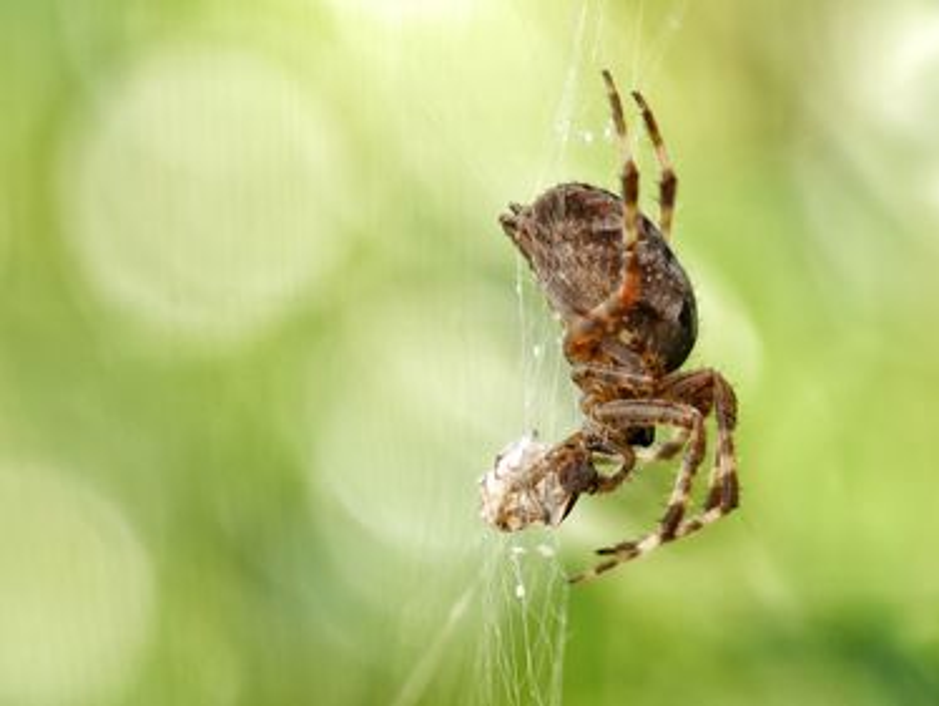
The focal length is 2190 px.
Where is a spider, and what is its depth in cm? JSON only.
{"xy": [616, 358], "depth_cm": 12.9}
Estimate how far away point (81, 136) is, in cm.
18.8
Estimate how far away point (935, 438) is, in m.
0.15
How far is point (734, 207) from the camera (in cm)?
15.7
